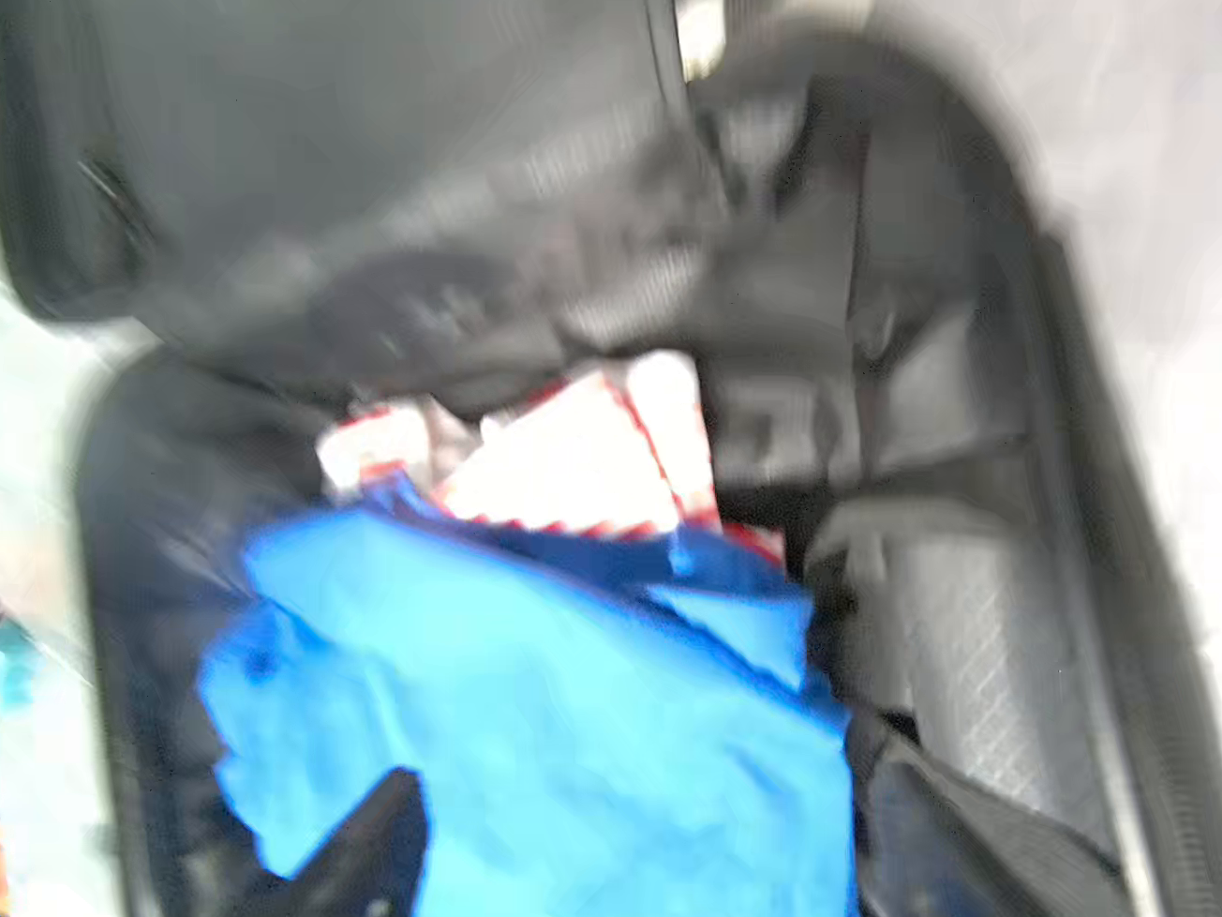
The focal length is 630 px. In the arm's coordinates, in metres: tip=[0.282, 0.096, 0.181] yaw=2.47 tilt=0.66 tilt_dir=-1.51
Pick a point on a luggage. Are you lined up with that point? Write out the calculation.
Luggage: at (357, 144)
Going straight down, the gripper lands at: (795, 624)
Offset right in the image ≈ -0.151 m
Offset up in the image ≈ 0.152 m
Image right, in the arm's axes = (cos(yaw), sin(yaw)) = (cos(2.47), sin(2.47)) = (-0.783, 0.622)
Image up, in the arm's axes = (-sin(yaw), cos(yaw)) = (-0.622, -0.783)
Move = offset right × image right + offset up × image up = -0.151 × (-0.783, 0.622) + 0.152 × (-0.622, -0.783) = (0.024, -0.213) m
Goal = tip + move = (0.282, 0.096) + (0.024, -0.213) = (0.306, -0.117) m
Length of the move = √(0.024² + (-0.213)²) = 0.214 m
Lined up (within 0.02 m)? 0.214 ≥ 0.02, so no
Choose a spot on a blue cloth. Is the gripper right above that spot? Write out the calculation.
Blue cloth: at (601, 703)
Going straight down, the gripper lands at: (795, 624)
Offset right in the image ≈ -0.059 m
Offset up in the image ≈ -0.027 m
Image right, in the arm's axes = (cos(yaw), sin(yaw)) = (cos(2.47), sin(2.47)) = (-0.783, 0.622)
Image up, in the arm's axes = (-sin(yaw), cos(yaw)) = (-0.622, -0.783)
Move = offset right × image right + offset up × image up = -0.059 × (-0.783, 0.622) + (-0.027) × (-0.622, -0.783) = (0.063, -0.016) m
Goal = tip + move = (0.282, 0.096) + (0.063, -0.016) = (0.345, 0.080) m
Length of the move = √(0.063² + (-0.016)²) = 0.065 m
Lined up (within 0.02 m)? 0.065 ≥ 0.02, so no
